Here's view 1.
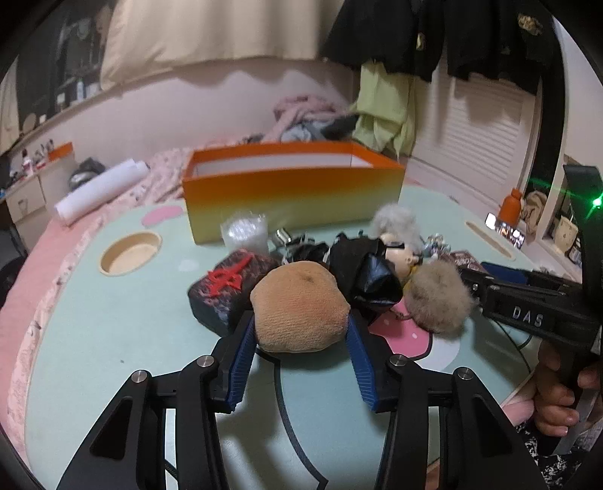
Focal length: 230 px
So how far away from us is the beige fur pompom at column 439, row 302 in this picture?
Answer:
5 inches.
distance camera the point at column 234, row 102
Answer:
42 inches.
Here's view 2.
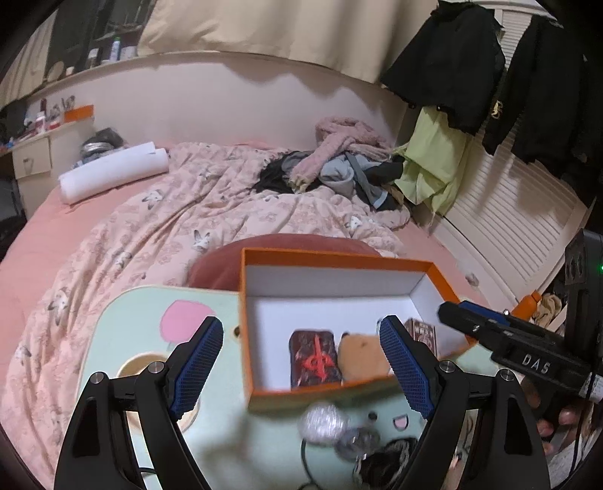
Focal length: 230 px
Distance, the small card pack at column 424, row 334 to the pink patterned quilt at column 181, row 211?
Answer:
25 inches.
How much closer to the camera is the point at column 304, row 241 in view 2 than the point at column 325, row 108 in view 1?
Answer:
30 inches.
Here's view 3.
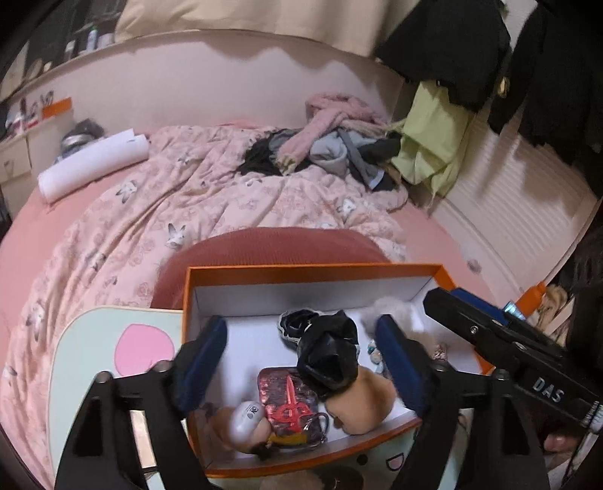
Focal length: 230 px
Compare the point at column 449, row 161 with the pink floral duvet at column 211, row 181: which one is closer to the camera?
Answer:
The pink floral duvet at column 211, row 181.
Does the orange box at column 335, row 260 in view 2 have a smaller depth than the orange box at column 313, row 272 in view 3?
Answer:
No.
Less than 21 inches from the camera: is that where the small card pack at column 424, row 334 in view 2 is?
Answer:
Yes.
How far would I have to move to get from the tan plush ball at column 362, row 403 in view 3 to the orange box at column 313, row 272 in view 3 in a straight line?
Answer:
4 inches.
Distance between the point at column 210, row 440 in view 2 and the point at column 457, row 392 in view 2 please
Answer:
7 inches.
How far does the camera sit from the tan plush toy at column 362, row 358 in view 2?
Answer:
7 inches.
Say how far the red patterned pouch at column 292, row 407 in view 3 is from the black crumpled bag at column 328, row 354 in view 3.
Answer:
2 inches.
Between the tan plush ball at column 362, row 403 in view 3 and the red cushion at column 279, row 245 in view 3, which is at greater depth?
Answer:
The red cushion.
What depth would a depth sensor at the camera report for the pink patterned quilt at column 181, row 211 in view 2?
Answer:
23 inches.
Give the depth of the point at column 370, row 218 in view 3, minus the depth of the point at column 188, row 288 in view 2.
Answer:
12 inches.
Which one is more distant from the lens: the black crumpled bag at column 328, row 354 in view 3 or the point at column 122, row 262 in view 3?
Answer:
The point at column 122, row 262 in view 3.
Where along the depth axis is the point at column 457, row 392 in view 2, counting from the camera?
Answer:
2 inches.
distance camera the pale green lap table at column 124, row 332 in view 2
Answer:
7 inches.
